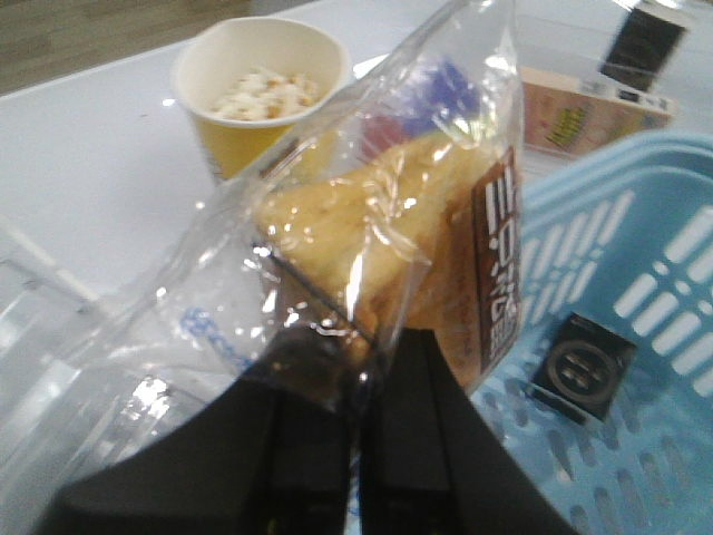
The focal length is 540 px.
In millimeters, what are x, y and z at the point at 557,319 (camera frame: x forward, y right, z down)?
(442, 161, 62)

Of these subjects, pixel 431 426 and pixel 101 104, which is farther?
pixel 101 104

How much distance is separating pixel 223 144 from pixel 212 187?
0.191 meters

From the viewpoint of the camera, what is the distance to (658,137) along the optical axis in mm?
326

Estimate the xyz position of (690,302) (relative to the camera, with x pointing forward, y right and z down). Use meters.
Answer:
(0.375, 0.227, 0.041)

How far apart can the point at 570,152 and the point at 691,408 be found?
0.859 feet

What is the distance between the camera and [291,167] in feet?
0.382

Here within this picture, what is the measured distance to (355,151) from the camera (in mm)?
119

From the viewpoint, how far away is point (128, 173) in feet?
1.852

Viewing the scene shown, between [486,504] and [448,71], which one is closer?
[486,504]

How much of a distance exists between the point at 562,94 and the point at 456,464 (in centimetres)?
49.8

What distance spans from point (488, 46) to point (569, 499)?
0.345m

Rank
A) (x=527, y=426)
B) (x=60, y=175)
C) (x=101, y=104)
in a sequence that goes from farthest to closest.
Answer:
(x=101, y=104), (x=60, y=175), (x=527, y=426)

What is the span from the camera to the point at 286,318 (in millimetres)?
97

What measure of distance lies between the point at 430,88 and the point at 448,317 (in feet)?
0.182

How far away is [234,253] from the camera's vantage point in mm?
107

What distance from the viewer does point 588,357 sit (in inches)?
16.06

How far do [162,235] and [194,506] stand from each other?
1.598 feet

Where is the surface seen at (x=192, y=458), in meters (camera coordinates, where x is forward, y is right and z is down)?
(0.071, -0.021, 0.028)

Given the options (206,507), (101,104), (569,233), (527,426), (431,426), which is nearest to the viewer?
(206,507)

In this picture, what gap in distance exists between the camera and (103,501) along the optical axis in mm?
62

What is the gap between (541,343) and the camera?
1.444 ft
